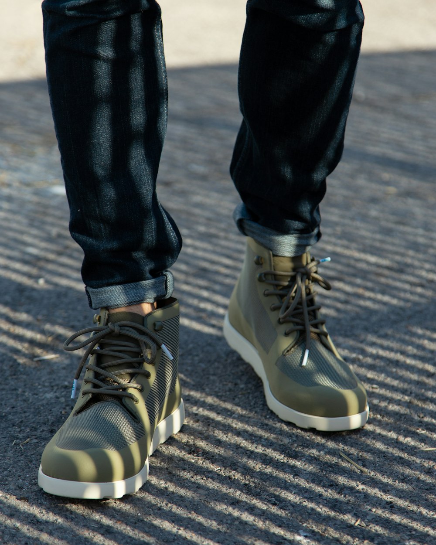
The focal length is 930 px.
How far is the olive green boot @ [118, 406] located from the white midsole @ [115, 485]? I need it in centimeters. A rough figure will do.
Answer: 9 centimeters
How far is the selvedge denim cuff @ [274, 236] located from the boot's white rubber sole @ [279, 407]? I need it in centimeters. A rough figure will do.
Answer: 21 centimeters
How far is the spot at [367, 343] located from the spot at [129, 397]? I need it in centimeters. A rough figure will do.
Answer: 40 centimeters
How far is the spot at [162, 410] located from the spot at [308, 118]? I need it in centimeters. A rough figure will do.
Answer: 38 centimeters
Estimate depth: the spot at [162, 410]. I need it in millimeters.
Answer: 1074 millimeters
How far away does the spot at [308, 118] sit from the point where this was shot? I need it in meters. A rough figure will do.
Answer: 1.10 meters
